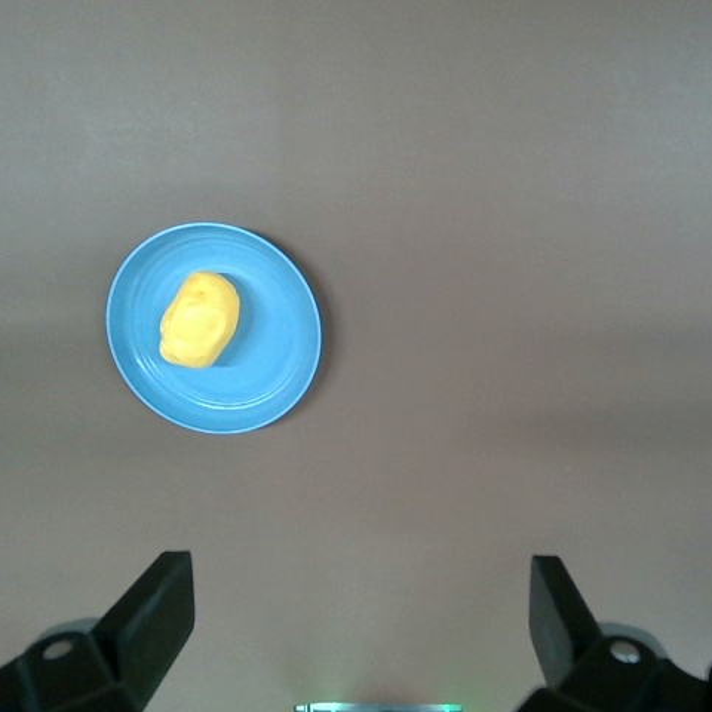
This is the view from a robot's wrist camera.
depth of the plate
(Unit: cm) 54.8cm
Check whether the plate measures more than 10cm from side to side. Yes
